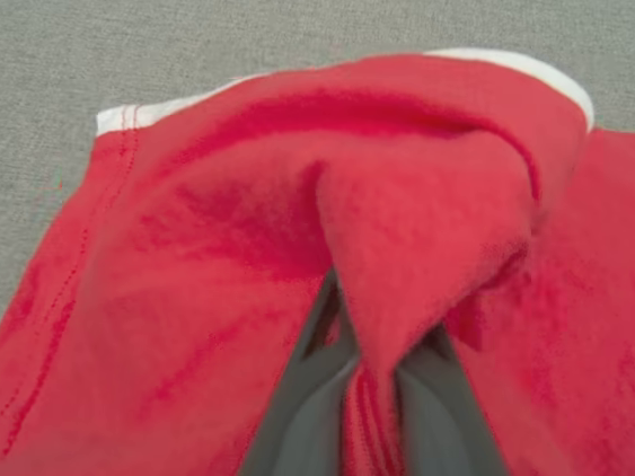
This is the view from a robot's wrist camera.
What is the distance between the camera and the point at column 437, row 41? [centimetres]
27.0 centimeters
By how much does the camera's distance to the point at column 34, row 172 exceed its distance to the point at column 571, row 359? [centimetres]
6.4 centimeters
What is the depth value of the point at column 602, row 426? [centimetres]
15.8 centimeters
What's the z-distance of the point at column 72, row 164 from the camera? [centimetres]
23.1 centimeters
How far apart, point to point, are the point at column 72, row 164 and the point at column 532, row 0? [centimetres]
24.4 centimeters
